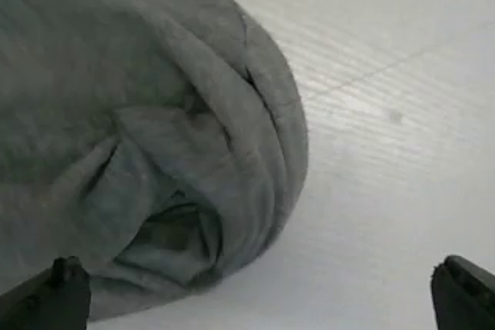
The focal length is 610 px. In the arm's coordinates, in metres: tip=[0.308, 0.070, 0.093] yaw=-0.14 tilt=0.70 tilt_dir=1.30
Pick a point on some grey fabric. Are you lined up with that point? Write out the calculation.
Grey fabric: pixel (10, 84)
Going straight down, the gripper lands at: (234, 196)
Offset right in the image: about -0.087 m
Offset up in the image: about 0.045 m
Image right, in the arm's axes = (cos(yaw), sin(yaw)) = (cos(-0.14), sin(-0.14)) = (0.990, -0.140)
Image up, in the arm's axes = (-sin(yaw), cos(yaw)) = (0.140, 0.990)
Move = offset right * image right + offset up * image up = -0.087 * (0.990, -0.140) + 0.045 * (0.140, 0.990) = (-0.080, 0.057) m
Goal = tip + move = (0.308, 0.070) + (-0.080, 0.057) = (0.228, 0.127) m
Distance to move = sqrt((-0.080)^2 + 0.057^2) = 0.098 m
Lined up (within 0.02 m)? 0.098 >= 0.02, so no
